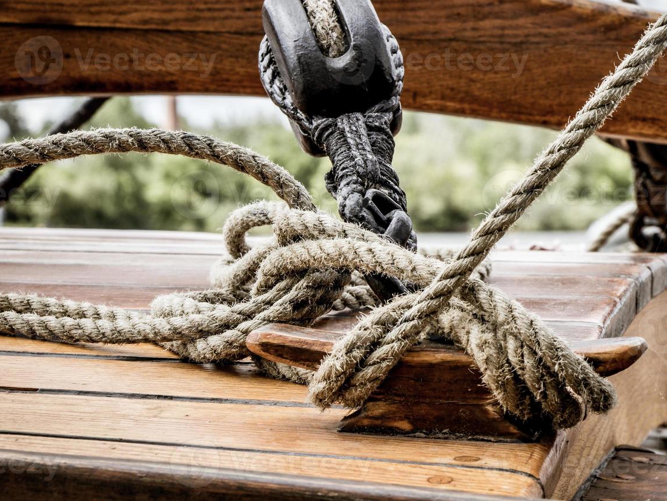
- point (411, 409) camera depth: 36 inches
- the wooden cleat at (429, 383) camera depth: 35 inches
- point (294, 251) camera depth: 40 inches
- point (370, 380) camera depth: 35 inches
